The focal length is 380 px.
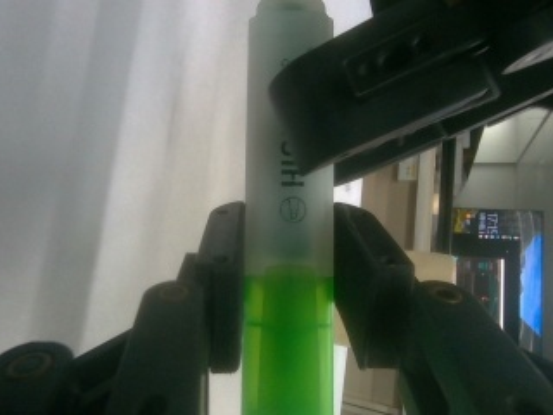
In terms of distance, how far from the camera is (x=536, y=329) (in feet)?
9.40

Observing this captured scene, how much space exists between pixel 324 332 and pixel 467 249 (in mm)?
1748

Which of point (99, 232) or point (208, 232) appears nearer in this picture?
point (208, 232)

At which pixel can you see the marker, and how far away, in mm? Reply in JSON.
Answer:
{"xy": [289, 258], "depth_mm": 79}

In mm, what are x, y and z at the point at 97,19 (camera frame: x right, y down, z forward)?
(-53, -56, 108)

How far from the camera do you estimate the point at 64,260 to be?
0.334ft

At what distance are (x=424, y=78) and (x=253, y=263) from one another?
0.05m

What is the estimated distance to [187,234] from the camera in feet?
0.51

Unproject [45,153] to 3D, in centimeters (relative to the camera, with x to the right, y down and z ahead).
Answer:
(-6.1, -1.4, 9.5)

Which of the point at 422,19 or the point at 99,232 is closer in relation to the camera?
the point at 422,19

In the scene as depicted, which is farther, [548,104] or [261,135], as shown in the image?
[548,104]

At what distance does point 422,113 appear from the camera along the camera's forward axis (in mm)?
72

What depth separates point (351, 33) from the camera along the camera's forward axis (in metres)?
0.06

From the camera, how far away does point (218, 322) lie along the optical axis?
0.233ft

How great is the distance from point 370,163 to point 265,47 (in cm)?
5.8

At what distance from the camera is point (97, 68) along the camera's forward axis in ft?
0.36

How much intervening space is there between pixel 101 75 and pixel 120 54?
0.45 inches

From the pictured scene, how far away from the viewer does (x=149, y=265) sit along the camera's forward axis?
135 mm
